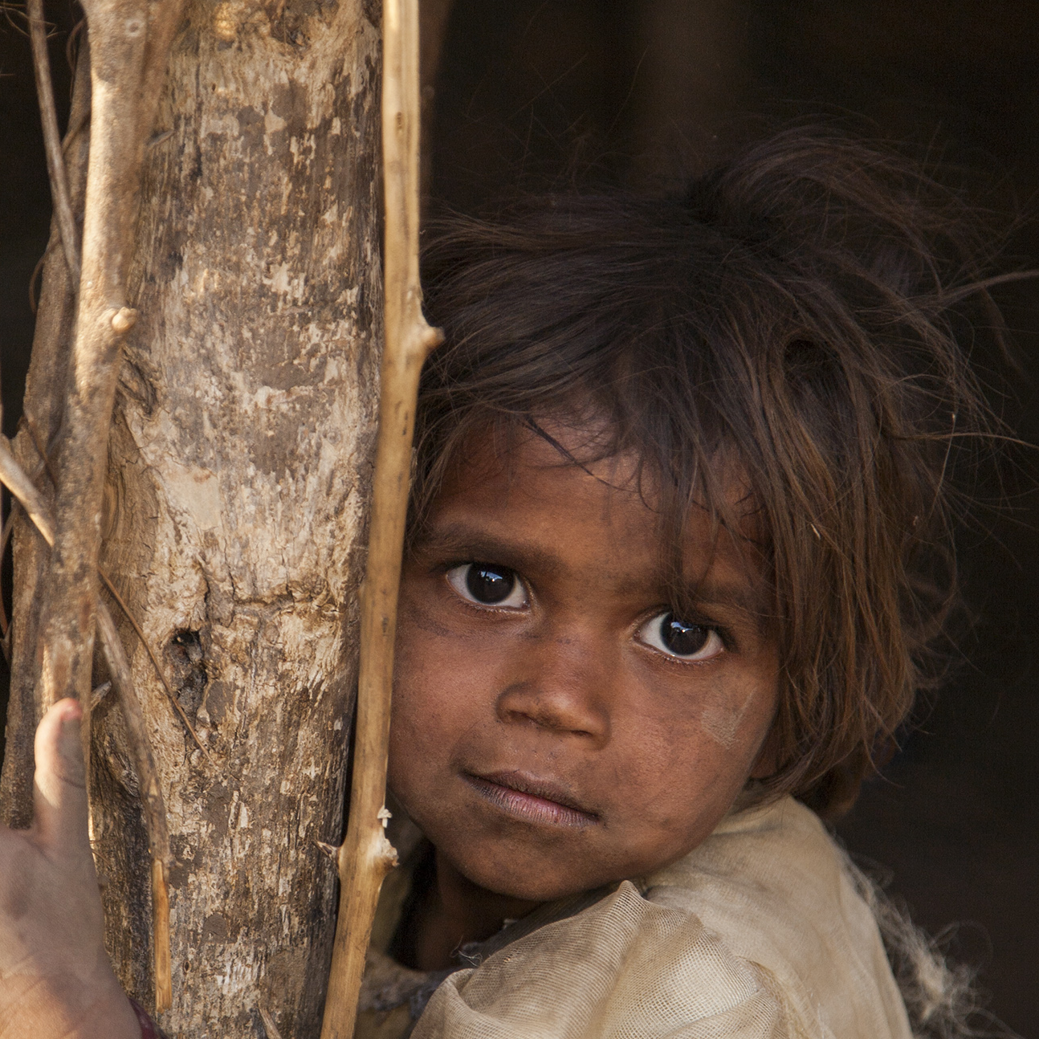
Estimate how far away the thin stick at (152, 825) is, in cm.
88.7
